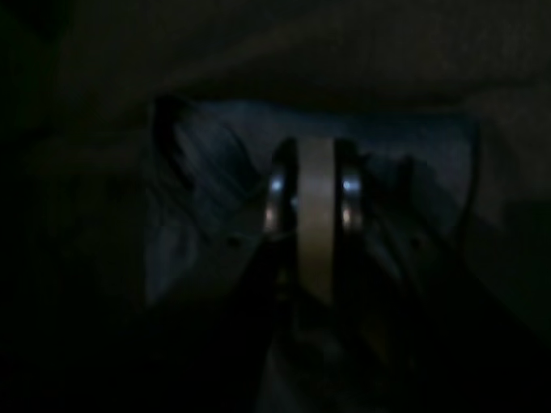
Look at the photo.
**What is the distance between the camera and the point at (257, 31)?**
About 24.5 cm.

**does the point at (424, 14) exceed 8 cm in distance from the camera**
yes

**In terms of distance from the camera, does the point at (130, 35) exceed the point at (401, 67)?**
yes

